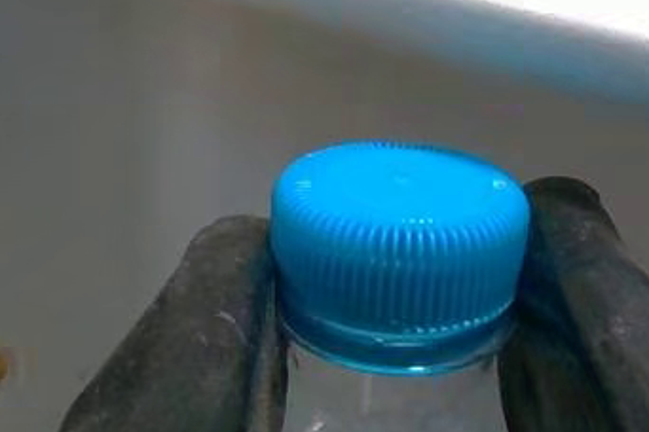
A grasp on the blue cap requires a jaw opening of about 0.026 m.
